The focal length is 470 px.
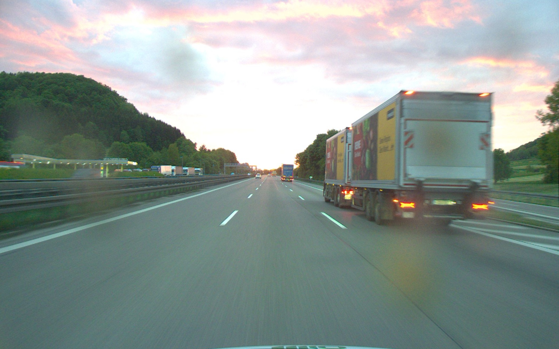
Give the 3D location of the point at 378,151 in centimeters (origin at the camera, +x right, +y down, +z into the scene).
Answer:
(312, -64, 1561)

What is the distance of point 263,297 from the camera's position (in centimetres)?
605

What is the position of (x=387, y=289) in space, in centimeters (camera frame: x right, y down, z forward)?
(145, 157, 658)

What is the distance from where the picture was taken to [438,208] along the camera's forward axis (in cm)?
1337

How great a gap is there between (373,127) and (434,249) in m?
6.67

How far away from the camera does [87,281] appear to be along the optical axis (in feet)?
22.7

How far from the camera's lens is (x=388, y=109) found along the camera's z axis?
14315 millimetres

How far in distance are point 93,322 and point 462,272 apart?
5.70 m

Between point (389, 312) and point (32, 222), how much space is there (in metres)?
11.8

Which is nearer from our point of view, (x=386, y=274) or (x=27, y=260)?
(x=386, y=274)

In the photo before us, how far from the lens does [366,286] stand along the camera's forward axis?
673 centimetres

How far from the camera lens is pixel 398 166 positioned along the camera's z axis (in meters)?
13.0

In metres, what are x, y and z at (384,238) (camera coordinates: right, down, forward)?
(2.65, 1.68, 12.40)

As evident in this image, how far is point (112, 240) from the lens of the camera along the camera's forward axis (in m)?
11.2

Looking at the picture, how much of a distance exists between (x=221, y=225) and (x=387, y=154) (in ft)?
18.4

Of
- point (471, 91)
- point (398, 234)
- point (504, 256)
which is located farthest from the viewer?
point (398, 234)

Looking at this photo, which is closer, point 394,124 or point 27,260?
point 27,260

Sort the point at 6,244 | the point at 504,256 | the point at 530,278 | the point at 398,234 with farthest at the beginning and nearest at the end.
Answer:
1. the point at 398,234
2. the point at 6,244
3. the point at 504,256
4. the point at 530,278

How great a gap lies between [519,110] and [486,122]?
6.53 ft

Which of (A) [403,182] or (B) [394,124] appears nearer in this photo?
(A) [403,182]

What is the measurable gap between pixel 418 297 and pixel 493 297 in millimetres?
1007

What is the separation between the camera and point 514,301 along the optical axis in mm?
6029

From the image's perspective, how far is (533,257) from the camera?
9.59 m
